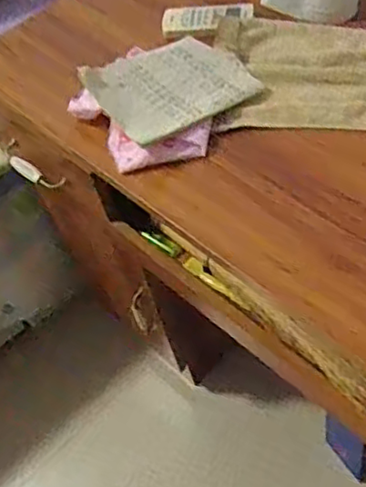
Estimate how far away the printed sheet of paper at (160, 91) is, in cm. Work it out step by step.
Endpoints: (102, 109), (248, 69)
Actual size: about 19.1 cm
Size in pixels = sqrt((248 - 102)^2 + (109 - 69)^2) = 151 px
Focal length: about 650 px
Distance = focal length * actual size / size in pixels = 650 * 19.1 / 151 = 82.2 cm
